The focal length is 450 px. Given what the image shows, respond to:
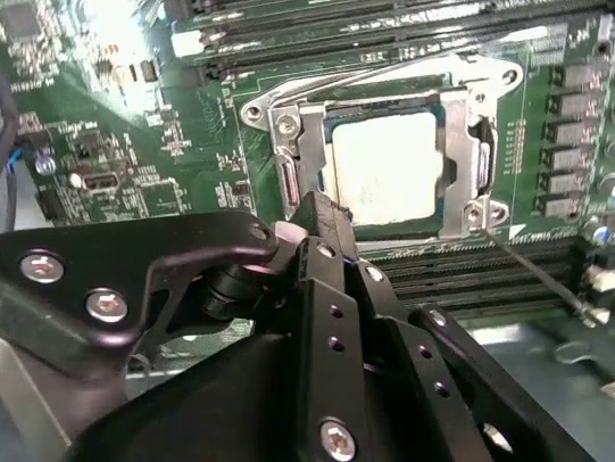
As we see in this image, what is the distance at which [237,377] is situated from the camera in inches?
2.99

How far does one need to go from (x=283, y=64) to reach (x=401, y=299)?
0.390 ft

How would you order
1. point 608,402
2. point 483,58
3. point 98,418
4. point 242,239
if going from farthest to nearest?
point 608,402 → point 483,58 → point 242,239 → point 98,418

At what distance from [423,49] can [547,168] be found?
72 mm

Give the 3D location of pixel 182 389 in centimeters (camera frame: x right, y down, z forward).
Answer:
(-1.9, 2.5, 6.9)

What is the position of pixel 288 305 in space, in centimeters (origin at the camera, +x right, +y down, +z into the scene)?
(-0.4, 1.7, 10.4)

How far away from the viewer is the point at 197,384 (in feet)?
0.232

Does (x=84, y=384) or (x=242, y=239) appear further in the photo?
(x=242, y=239)

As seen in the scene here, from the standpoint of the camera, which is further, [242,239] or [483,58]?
[483,58]

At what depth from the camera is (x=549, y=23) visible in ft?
0.523

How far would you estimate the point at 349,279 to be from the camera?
130mm

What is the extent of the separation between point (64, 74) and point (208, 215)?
0.332 ft

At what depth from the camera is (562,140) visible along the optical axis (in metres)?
0.174

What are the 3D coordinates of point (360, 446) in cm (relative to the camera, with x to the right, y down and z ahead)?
(0.8, 3.2, 6.5)

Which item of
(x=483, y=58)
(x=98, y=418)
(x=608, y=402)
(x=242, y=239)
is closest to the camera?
(x=98, y=418)

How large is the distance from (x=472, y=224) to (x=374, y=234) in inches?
1.62

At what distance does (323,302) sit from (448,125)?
0.104 m

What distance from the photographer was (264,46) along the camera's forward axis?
0.160 metres

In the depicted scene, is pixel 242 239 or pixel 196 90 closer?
pixel 242 239

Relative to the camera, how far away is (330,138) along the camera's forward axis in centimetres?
17.2

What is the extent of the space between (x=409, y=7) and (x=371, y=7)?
0.52 inches

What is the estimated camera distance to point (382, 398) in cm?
8.9

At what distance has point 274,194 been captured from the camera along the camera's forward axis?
0.620ft
